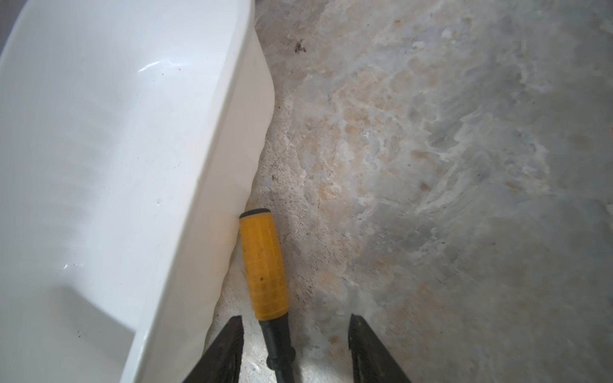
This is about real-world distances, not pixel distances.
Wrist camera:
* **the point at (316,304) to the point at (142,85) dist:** 20.5 centimeters
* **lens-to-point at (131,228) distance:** 16.2 centimeters
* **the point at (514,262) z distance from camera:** 10.4 centimeters
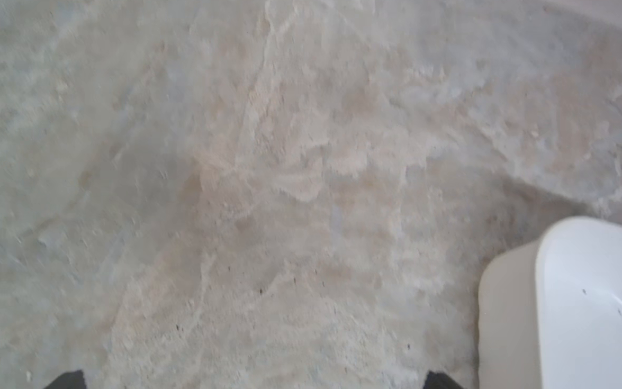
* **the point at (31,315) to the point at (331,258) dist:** 19.4 centimeters
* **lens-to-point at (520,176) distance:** 33.2 centimeters
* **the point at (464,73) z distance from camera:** 35.4 centimeters
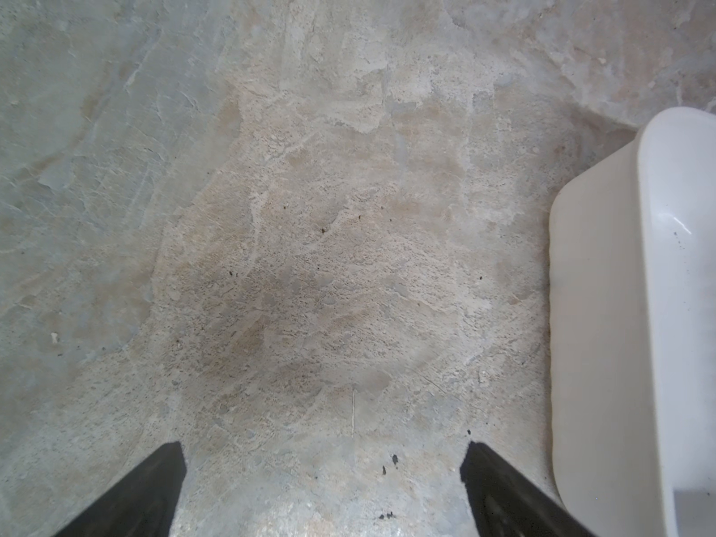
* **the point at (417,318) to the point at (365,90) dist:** 14.4 centimeters
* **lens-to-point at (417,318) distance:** 18.4 centimeters
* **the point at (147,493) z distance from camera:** 6.6 centimeters
